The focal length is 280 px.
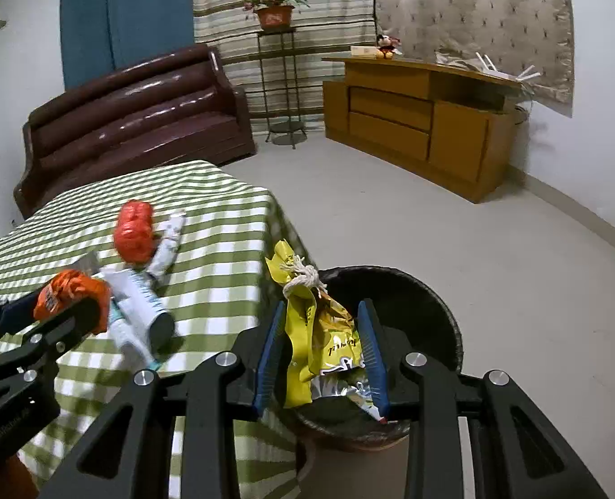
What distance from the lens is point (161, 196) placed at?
1.235 feet

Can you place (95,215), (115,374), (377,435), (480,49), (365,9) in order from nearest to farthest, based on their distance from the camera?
(115,374), (377,435), (95,215), (480,49), (365,9)

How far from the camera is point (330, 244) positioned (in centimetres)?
115.1

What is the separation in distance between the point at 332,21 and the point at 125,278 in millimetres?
2420

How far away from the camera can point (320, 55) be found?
1.839 metres

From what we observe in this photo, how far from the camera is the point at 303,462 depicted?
45.8 cm

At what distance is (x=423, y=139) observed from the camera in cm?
135.1

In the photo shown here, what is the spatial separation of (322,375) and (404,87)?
1548 mm

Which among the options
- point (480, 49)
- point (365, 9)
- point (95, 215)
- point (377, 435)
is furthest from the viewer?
point (365, 9)

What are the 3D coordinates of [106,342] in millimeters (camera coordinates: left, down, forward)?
(163, 76, 171)

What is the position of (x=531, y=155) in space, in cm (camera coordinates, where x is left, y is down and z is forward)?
(-135.7, -56.1, 120.3)

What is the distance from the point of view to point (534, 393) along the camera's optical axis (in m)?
0.532

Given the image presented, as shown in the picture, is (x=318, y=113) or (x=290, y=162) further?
(x=318, y=113)

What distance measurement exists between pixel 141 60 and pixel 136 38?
21.6 centimetres

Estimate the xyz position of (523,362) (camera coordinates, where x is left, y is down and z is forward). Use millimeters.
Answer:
(-671, 368, 621)

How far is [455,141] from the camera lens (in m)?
1.182

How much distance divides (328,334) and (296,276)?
0.097 feet

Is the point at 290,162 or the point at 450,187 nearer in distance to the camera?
the point at 450,187

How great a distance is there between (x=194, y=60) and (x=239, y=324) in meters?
2.471

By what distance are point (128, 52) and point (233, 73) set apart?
3.298 ft

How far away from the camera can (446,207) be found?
126.4 cm

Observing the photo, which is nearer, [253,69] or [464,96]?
[464,96]

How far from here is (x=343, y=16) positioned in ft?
5.434
